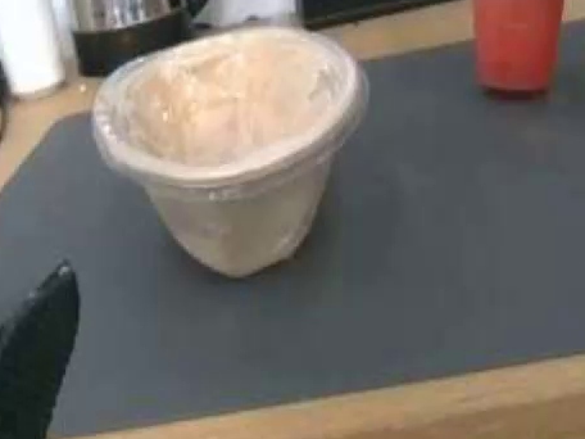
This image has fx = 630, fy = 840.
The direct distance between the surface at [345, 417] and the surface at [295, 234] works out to 10.6 centimetres.
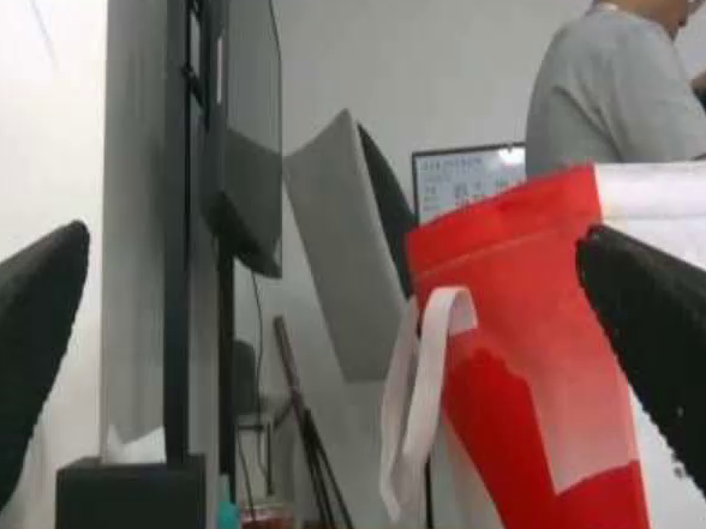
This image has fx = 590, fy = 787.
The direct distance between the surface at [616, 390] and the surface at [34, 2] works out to 104.2 centimetres.
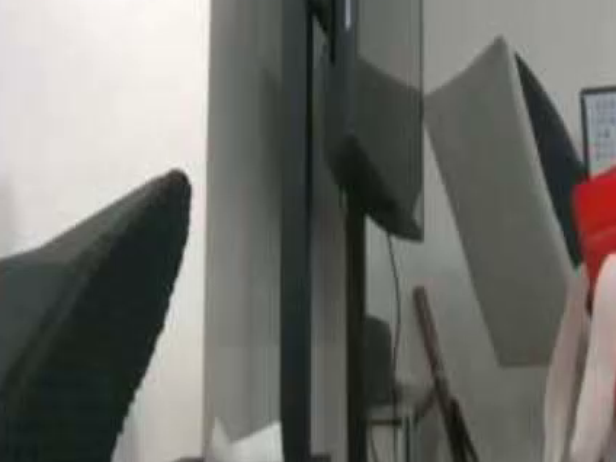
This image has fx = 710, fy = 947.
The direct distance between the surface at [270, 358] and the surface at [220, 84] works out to 36.4 centimetres.
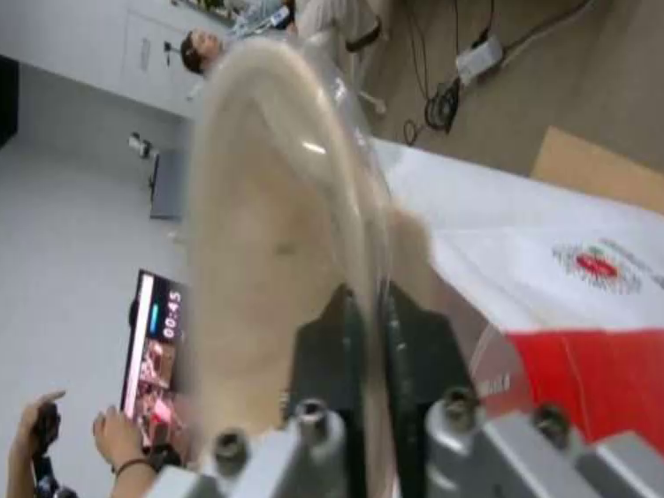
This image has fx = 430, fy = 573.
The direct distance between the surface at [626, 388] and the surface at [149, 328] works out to 127.6 centimetres.
